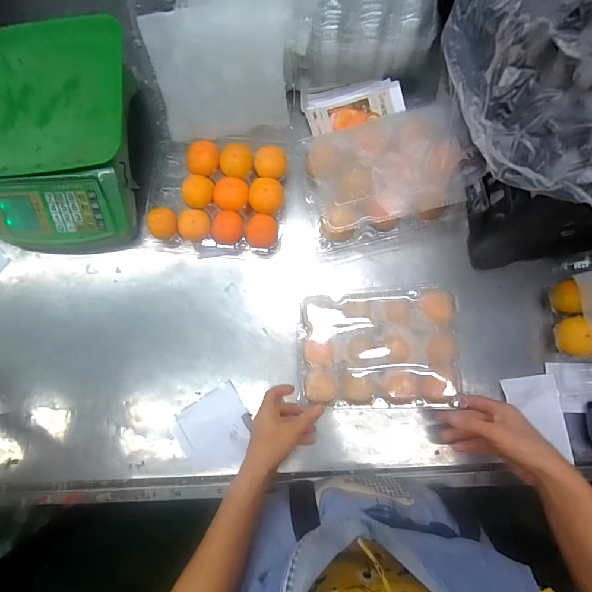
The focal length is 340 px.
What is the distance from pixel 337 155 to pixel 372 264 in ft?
0.537

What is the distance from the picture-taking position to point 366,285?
1.732 ft

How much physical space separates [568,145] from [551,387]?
0.314 m

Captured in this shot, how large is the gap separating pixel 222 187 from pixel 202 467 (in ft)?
1.381

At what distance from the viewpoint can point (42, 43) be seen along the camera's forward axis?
1.612 ft

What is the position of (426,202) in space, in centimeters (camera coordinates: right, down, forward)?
(17.1, -11.9, 48.4)

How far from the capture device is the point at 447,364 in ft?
1.495

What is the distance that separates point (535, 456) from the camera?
36.5 cm

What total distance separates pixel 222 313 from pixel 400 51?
17.75 inches

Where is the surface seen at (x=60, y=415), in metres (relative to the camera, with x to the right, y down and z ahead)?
(-0.386, 0.197, 0.498)

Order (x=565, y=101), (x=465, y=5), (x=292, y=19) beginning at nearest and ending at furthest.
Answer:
1. (x=565, y=101)
2. (x=465, y=5)
3. (x=292, y=19)

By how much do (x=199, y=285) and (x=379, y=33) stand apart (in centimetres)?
42.5

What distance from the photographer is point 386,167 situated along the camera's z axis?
1.651ft

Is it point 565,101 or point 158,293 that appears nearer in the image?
point 565,101

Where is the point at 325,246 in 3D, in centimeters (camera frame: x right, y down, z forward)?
(4.0, -6.8, 51.8)

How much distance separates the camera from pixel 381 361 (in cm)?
45.1

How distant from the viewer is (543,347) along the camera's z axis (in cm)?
49.3

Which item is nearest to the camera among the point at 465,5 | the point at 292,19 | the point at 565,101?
the point at 565,101

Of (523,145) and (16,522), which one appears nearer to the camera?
(523,145)

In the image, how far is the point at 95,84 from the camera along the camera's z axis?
490 mm

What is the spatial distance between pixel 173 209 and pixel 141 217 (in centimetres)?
6.7

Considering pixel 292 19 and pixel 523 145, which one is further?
pixel 292 19

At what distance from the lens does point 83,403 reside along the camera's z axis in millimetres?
506
